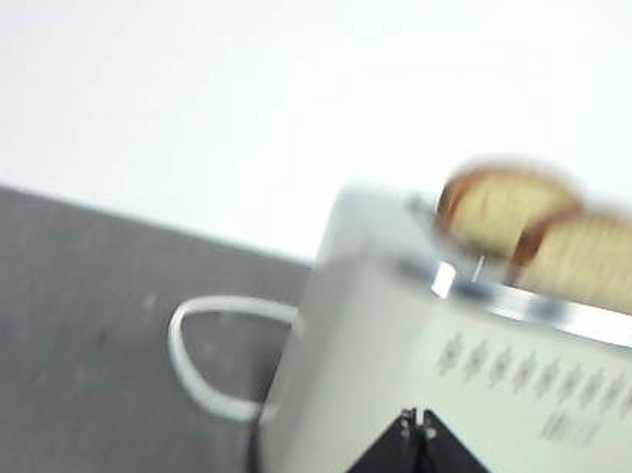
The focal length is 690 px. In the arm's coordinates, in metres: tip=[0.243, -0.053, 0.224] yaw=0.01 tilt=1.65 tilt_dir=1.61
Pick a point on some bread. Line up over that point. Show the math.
Bread: pixel (602, 264)
Where the gripper would land: below the image
Error right in the image ≈ 0.099 m
Error up in the image ≈ 0.238 m
Image right, in the arm's axes = (cos(yaw), sin(yaw)) = (cos(0.01), sin(0.01)) = (1.000, 0.010)
Image up, in the arm's axes = (-sin(yaw), cos(yaw)) = (-0.010, 1.000)
Move = error right × image right + error up × image up = 0.099 × (1.000, 0.010) + 0.238 × (-0.010, 1.000) = (0.097, 0.239) m
Target = tip + move = (0.243, -0.053) + (0.097, 0.239) = (0.340, 0.186) m
Length of the move = √(0.097² + 0.239²) = 0.258 m
Already lined up (within 0.02 m)? 0.258 ≥ 0.02, so no
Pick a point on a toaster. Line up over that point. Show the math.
Toaster: pixel (528, 415)
Where the gripper would land: below the image
Error right in the image ≈ 0.086 m
Error up in the image ≈ 0.201 m
Image right, in the arm's axes = (cos(yaw), sin(yaw)) = (cos(0.01), sin(0.01)) = (1.000, 0.010)
Image up, in the arm's axes = (-sin(yaw), cos(yaw)) = (-0.010, 1.000)
Move = error right × image right + error up × image up = 0.086 × (1.000, 0.010) + 0.201 × (-0.010, 1.000) = (0.084, 0.202) m
Target = tip + move = (0.243, -0.053) + (0.084, 0.202) = (0.327, 0.149) m
Length of the move = √(0.084² + 0.202²) = 0.219 m
Already lined up (within 0.02 m)? 0.219 ≥ 0.02, so no
